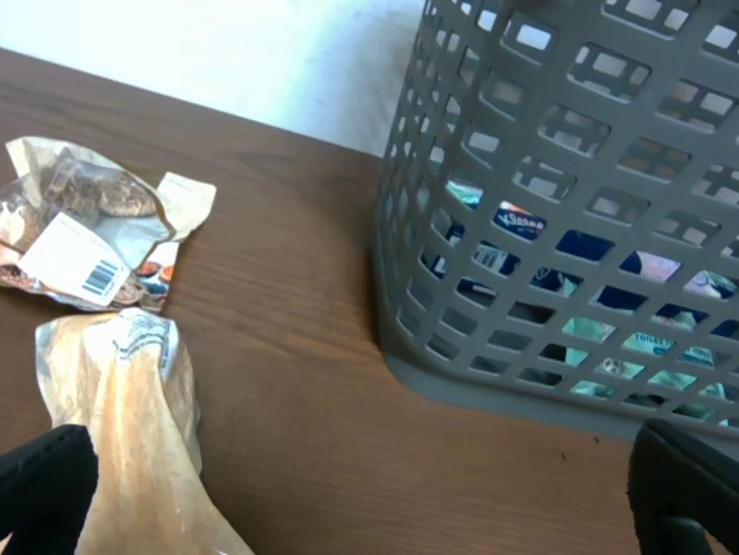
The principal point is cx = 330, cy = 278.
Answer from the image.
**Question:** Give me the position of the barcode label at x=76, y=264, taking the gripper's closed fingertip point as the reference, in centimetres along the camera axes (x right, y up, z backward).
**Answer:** (-13.9, 4.2, -17.7)

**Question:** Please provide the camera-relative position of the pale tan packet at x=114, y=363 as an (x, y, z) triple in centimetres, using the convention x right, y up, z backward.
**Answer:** (-9.4, -3.6, -21.5)

